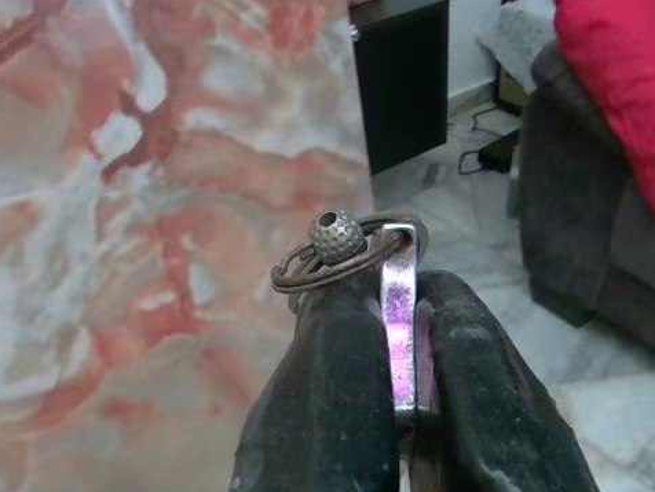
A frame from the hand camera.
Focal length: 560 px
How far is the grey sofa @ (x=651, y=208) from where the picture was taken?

79.9 centimeters.

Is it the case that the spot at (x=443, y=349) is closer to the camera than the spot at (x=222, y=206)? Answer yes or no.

Yes.

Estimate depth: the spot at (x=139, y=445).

41.7 centimeters.

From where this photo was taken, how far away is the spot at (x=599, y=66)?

77.7 centimeters.

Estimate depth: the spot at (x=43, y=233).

31.8 centimeters.

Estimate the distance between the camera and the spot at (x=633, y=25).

75.5 centimeters.

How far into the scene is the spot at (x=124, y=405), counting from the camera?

39.5 centimeters.

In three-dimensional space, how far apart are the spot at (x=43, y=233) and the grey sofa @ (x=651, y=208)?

80.6 centimeters.

